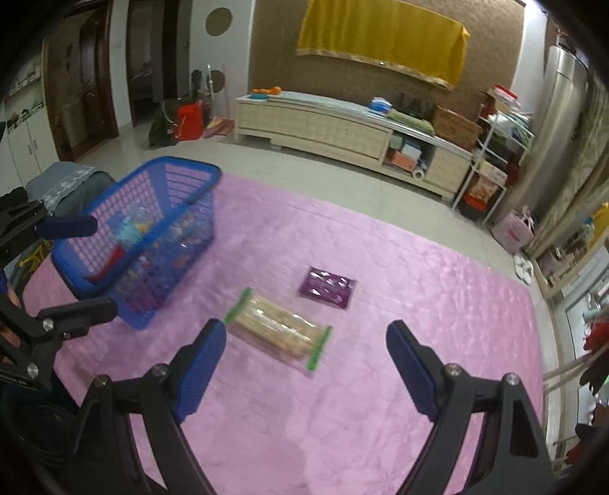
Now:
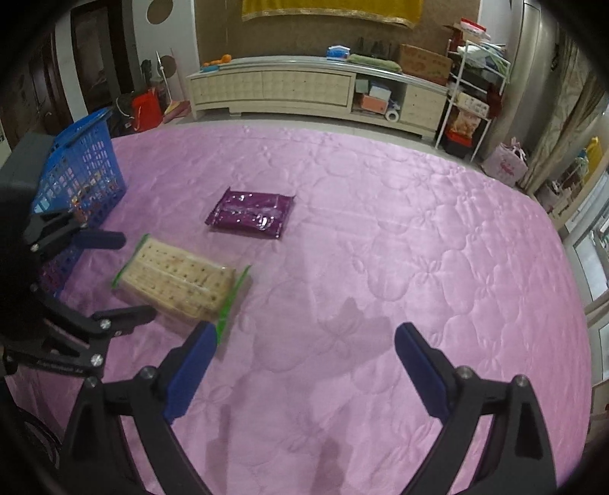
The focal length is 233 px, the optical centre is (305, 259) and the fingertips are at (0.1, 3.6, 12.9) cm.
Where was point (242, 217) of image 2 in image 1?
[323, 292]
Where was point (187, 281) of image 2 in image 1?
[291, 331]
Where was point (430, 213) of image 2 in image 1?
[435, 300]
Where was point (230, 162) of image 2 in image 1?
[306, 238]
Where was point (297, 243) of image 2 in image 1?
[355, 314]
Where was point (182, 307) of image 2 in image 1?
[290, 347]
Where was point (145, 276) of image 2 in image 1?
[258, 323]
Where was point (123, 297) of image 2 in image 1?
[235, 333]
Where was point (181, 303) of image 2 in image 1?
[289, 344]
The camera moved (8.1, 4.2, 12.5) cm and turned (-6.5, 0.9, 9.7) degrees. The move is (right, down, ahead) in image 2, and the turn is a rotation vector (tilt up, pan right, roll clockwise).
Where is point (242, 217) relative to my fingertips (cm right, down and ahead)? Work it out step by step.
Match in image 1: (323, 292)
Lens distortion: small
With the camera's turn undone = (323, 292) rotated by (6.5, -0.9, -9.7) degrees = (322, 262)
Shift in x = 322 - 242 = 80 px
Pixels from centre = 322 - 305 = 17 px
Depth = (focal length * move right - pixels from centre * move ahead) / shift = (233 * 8.1 - 17 * 12.5) / 80 = (1887.3 - 212.5) / 80 = 1674.8 / 80 = 20.9 cm
Right of the camera ~ -5.8 cm
Down from the camera ~ -3.9 cm
From the fingertips = (right, down, depth) - fingertips = (-5.8, -3.9, 20.9) - (0.1, 3.6, 12.9) = (-5.9, -7.5, 8.0) cm
Between the fingers? no
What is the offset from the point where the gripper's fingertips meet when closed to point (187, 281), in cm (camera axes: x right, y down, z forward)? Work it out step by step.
Match in image 1: (291, 331)
Lens distortion: too large to triangulate
Depth ~ 15.9 cm
Right of the camera ~ -8.9 cm
Down from the camera ~ 1.7 cm
From the fingertips = (right, down, depth) - fingertips = (-8.9, 1.7, 15.9) - (0.1, 3.6, 12.9) = (-9.0, -1.9, 3.0) cm
Between the fingers? no
